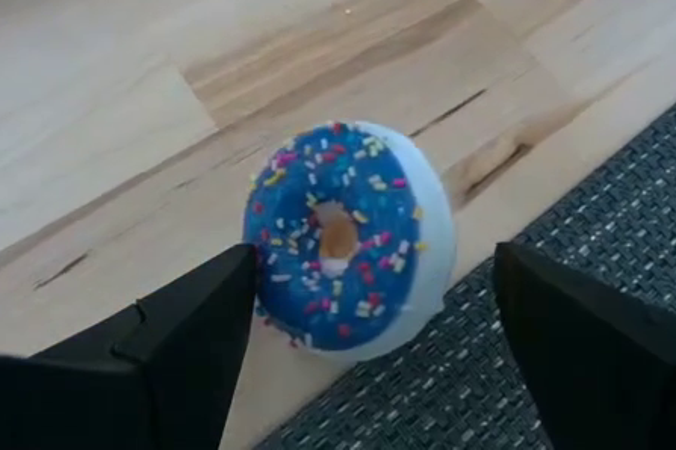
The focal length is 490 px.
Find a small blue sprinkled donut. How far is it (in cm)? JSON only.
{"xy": [353, 301], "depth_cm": 9.7}
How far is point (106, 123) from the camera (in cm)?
13.1
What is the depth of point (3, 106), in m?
0.132
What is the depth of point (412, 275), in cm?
9.6
